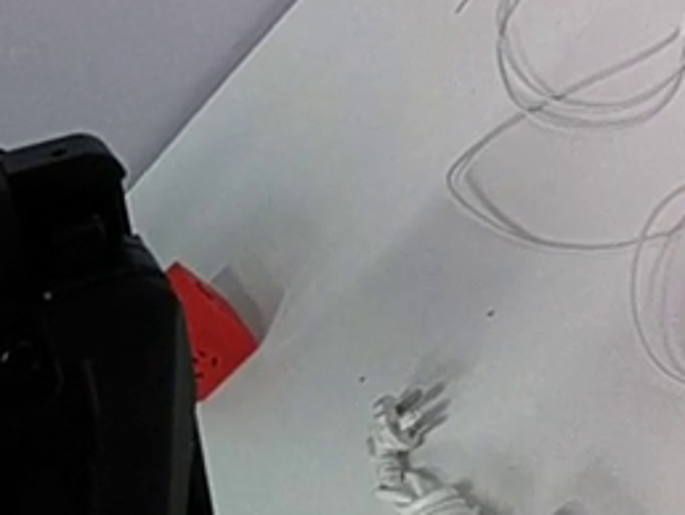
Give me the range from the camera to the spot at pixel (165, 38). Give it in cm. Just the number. 72.6
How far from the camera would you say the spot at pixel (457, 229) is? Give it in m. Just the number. 0.588
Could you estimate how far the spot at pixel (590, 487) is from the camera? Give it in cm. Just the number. 46.8
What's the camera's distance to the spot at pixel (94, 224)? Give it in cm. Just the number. 14.5
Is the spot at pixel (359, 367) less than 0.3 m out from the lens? Nope.
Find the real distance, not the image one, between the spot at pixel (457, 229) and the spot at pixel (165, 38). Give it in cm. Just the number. 30.1
